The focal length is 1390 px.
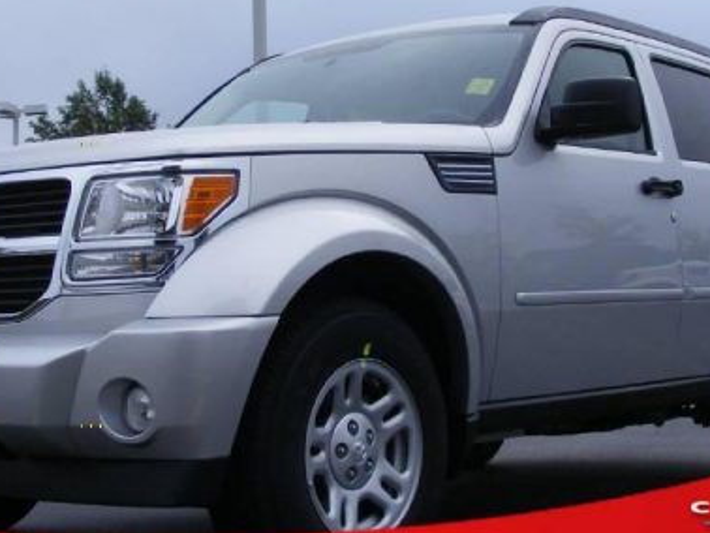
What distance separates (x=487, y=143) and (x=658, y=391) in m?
1.39

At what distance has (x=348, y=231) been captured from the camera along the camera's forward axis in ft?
12.9

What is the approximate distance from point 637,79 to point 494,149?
138 cm

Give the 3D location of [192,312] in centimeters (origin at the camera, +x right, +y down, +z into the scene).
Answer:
(-42, 12, 363)

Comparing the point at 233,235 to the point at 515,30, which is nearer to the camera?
the point at 233,235

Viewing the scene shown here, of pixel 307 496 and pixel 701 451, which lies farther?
pixel 701 451

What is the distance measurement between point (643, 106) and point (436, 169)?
65.3 inches

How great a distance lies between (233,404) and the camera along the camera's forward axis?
359 centimetres

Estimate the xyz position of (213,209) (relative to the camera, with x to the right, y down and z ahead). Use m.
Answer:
(-0.39, -0.16, 3.79)

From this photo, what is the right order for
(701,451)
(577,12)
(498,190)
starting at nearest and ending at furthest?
(498,190)
(577,12)
(701,451)

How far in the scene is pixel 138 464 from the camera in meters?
3.61

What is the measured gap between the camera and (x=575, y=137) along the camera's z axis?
493 centimetres

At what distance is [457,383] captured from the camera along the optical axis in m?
4.42

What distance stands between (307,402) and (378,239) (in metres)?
0.57

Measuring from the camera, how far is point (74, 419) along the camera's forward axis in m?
3.60

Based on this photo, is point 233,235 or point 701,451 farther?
point 701,451

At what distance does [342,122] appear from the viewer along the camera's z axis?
4.74 meters

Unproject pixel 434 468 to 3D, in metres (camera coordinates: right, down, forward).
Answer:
(0.24, 0.60, 4.19)

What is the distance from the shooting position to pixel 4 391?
12.0 ft

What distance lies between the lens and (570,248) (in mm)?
4921

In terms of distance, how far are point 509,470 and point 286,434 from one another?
156 inches

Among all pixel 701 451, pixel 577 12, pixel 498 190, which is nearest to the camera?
pixel 498 190

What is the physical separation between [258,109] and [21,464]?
2.28 m
